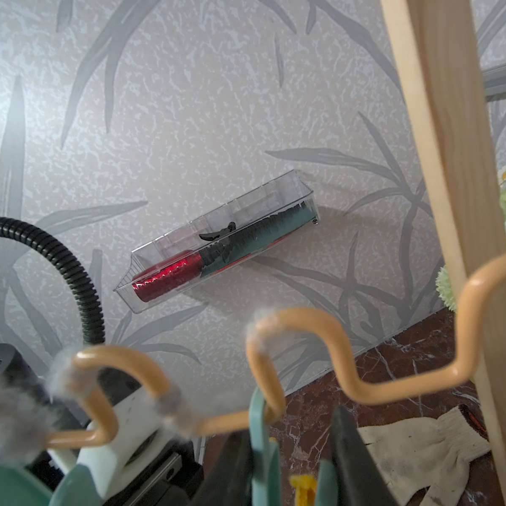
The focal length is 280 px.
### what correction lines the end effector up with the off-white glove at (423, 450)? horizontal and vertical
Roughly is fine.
0.19 m right, 0.34 m down

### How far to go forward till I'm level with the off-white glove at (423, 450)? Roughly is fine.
approximately 0.19 m

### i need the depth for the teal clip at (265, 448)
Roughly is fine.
approximately 0.08 m

